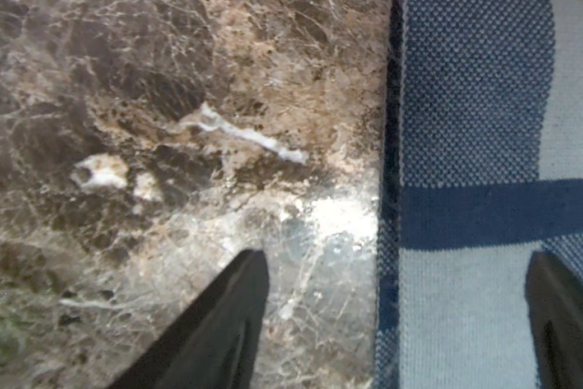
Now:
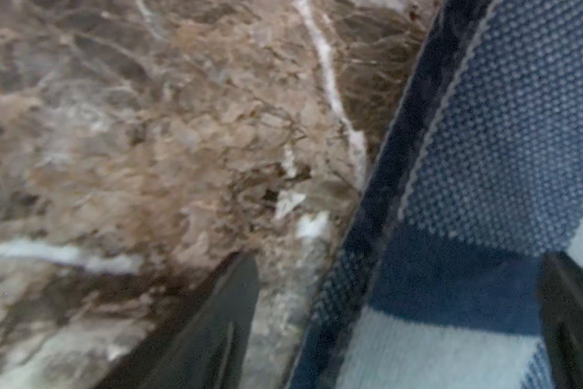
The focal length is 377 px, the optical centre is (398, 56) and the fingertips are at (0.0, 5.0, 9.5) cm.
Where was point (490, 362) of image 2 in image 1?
[509, 267]
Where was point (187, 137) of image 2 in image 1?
[343, 80]
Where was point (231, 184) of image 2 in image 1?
[363, 114]
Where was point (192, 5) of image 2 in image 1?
[355, 1]
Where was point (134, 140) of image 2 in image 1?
[315, 77]
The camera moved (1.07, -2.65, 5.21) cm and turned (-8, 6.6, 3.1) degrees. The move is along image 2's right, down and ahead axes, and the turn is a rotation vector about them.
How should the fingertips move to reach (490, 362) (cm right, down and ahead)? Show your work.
Same point in image 1: (509, 267)
Lens distortion: small
With the camera's turn undone = (509, 267) rotated by (8, -6.6, -3.1) degrees = (467, 193)
Disparity in y = 193 - 362 = -169 px
Pixels from centre = 193 - 56 = 137 px
Depth = (focal length * move down - pixels from centre * move ahead) / disparity = (377 * (-2.65) - 137 * 5.21) / (-169) = (-999.05 - 713.77) / (-169) = -1712.82 / (-169) = 10.1 cm
Right of the camera ≈ 2.5 cm
Down from the camera ≈ 7.7 cm
From the fingertips = (right, down, depth) - fingertips = (2.5, 7.7, 10.1) - (0.0, 5.0, 9.5) = (2.5, 2.7, 0.6) cm
Between the fingers? no
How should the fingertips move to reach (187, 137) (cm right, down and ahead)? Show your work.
Same point in image 1: (343, 80)
Lens distortion: small
With the camera's turn undone = (343, 80) rotated by (8, -6.6, -3.1) degrees = (298, 31)
Disparity in x = 298 - 187 = 111 px
Pixels from centre = 298 - 398 = -100 px
Depth = (focal length * move right - pixels from centre * move ahead) / disparity = (377 * 1.07 - (-100) * 5.21) / 111 = (403.39 - (-521)) / 111 = 924.39 / 111 = 8.3 cm
Right of the camera = (x - centre x) * depth / focal length = (187 - 398) * 8.3 / 377 = -4.6 cm
Down from the camera = (y - centre y) * depth / focal length = (137 - 56) * 8.3 / 377 = 1.8 cm
From the fingertips = (right, down, depth) - fingertips = (-4.6, 1.8, 8.3) - (0.0, 5.0, 9.5) = (-4.6, -3.2, -1.2) cm
Between the fingers? no
